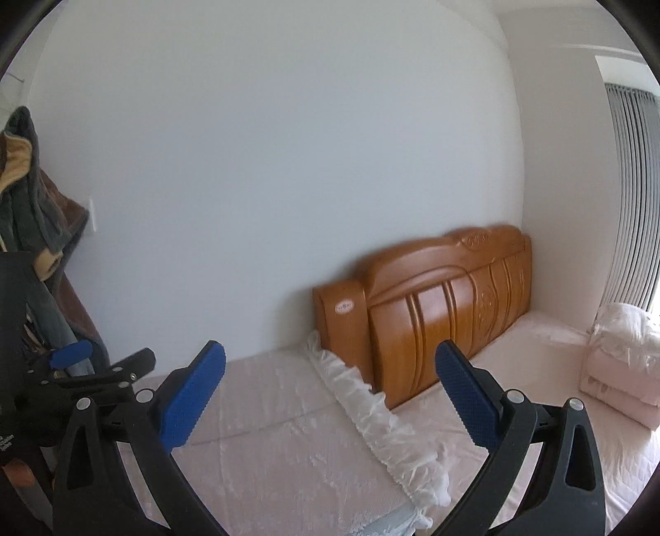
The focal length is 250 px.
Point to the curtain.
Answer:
(635, 197)

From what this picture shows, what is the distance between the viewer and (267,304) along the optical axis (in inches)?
28.36

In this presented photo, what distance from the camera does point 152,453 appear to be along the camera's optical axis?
4.3 centimetres

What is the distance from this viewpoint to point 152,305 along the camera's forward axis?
1.877 ft

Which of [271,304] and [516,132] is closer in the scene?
[271,304]

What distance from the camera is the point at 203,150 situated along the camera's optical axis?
1.753ft

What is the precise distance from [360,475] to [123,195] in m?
0.81

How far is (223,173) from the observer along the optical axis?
57.6 centimetres

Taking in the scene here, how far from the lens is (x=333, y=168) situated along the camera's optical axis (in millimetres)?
702

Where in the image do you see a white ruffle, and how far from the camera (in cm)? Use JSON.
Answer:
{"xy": [371, 408], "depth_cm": 49.6}

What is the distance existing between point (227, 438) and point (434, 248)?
85.7 cm

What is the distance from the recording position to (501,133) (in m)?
1.03

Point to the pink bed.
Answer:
[548,371]

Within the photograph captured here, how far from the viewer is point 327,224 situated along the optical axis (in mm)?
740

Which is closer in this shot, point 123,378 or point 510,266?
point 123,378

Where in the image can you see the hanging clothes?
[29,205]

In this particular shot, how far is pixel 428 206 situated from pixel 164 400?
3.210 ft

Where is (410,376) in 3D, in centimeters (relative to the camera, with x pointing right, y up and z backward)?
(28.5, -36.5, -81.1)

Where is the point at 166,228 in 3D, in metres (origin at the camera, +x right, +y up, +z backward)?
(-0.414, 0.112, -0.546)

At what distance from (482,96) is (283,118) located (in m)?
1.09

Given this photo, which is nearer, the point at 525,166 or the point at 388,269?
the point at 388,269
